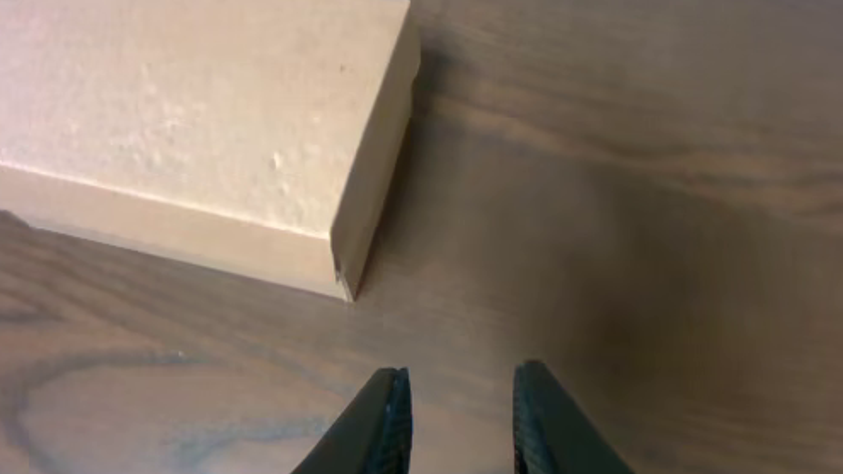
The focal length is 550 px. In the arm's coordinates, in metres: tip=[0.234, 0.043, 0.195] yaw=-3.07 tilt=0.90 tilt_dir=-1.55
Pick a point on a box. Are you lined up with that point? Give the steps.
Box: pixel (167, 89)
Going straight down, the gripper lands at: (437, 457)
Error right in the picture ≈ -0.121 m
Error up in the picture ≈ 0.138 m
Picture right, in the arm's axes = (cos(yaw), sin(yaw)) = (cos(-3.07), sin(-3.07)) = (-0.997, -0.072)
Picture up, in the arm's axes = (-sin(yaw), cos(yaw)) = (0.072, -0.997)
Move = error right × picture right + error up × picture up = -0.121 × (-0.997, -0.072) + 0.138 × (0.072, -0.997) = (0.131, -0.129) m
Target = tip + move = (0.234, 0.043) + (0.131, -0.129) = (0.365, -0.086) m
Distance to move = √(0.131² + (-0.129)²) = 0.184 m
Lined up (within 0.02 m)? 0.184 ≥ 0.02, so no
